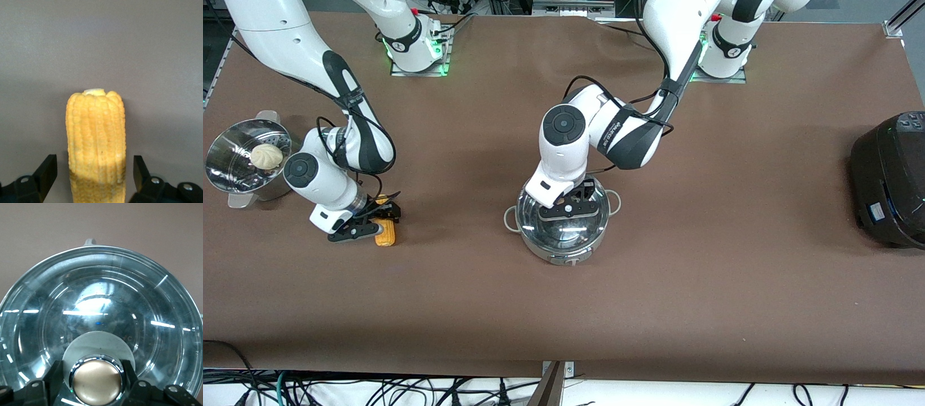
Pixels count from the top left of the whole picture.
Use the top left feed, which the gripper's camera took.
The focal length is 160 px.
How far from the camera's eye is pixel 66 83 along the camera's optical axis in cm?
16.3

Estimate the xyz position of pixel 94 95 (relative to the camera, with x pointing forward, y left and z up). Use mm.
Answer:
(132, 5, 5)

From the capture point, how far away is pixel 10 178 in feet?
0.57

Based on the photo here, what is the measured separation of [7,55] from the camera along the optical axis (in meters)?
0.16

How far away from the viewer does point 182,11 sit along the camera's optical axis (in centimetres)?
15.5

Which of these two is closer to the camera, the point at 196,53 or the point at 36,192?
the point at 36,192

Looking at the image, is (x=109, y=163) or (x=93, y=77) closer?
(x=109, y=163)

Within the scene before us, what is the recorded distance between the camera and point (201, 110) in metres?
0.16

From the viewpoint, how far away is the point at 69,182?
0.567 ft

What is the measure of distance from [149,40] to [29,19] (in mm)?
117

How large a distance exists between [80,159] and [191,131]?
117mm

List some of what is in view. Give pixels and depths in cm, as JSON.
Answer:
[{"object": "corn", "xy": [95, 144], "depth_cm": 12.3}]

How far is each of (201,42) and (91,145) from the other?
144 mm

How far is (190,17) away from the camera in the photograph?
155 millimetres

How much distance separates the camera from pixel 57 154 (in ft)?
0.56

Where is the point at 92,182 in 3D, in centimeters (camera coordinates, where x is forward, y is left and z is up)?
(12.7, 0.7, -6.3)

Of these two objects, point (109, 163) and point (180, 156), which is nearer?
point (109, 163)

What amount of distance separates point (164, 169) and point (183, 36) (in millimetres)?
137
